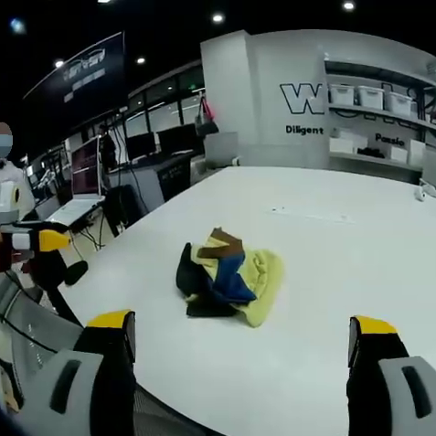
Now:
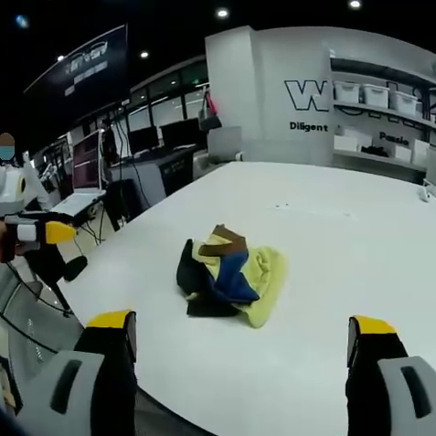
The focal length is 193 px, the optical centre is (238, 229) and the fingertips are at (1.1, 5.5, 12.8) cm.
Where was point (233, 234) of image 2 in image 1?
[230, 237]
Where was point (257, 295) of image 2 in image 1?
[254, 295]
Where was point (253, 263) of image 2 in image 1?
[250, 265]
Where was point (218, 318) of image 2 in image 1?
[218, 318]
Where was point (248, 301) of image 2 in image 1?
[245, 301]
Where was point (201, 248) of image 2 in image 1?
[199, 250]
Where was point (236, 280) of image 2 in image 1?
[233, 281]
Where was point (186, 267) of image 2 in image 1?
[186, 269]
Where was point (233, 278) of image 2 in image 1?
[231, 279]
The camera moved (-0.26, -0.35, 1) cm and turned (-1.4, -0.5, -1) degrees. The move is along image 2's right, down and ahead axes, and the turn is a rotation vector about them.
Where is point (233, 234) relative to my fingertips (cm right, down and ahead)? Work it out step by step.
Same point in image 1: (230, 237)
Lens distortion: small
Without the rotation = (230, 237) rotated by (1.4, 0.5, 1) degrees = (232, 232)
Disparity in y = 232 − 234 = -2 px, too small to triangulate
Depth by eye ≈ 31.6 cm
Right of the camera = (x − centre x) × depth ÷ focal length = (233 − 238) × 31.6 ÷ 193 = -0.8 cm
Down from the camera = (y − centre y) × depth ÷ focal length = (234 − 229) × 31.6 ÷ 193 = 0.8 cm
Offset = (right, down, depth) − fingertips = (-0.8, 0.8, 31.6) − (1.1, 5.5, 12.8) = (-1.9, -4.7, 18.8) cm
If I closed now, would that point be between the fingertips? no
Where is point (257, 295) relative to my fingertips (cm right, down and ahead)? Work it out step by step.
Same point in image 1: (254, 295)
Lens distortion: small
Without the rotation = (254, 295) rotated by (1.4, 0.5, 1) degrees = (254, 290)
Disparity in y = 290 − 295 = -5 px, too small to triangulate
Depth by eye ≈ 29.4 cm
Right of the camera ≈ 3.0 cm
Down from the camera ≈ 10.6 cm
Offset = (right, down, depth) − fingertips = (3.0, 10.6, 29.4) − (1.1, 5.5, 12.8) = (1.9, 5.1, 16.6) cm
If I closed now, would that point be between the fingertips? no
